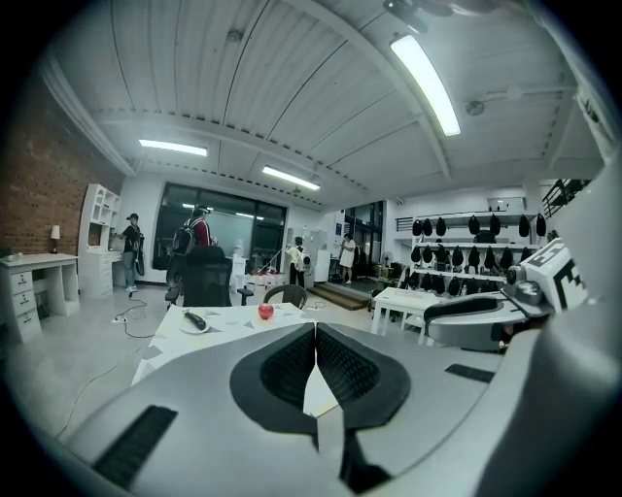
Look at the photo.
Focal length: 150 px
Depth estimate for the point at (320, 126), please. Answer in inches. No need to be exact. 67
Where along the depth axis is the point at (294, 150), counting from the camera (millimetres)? 2292
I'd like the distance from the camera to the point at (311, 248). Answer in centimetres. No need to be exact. 429
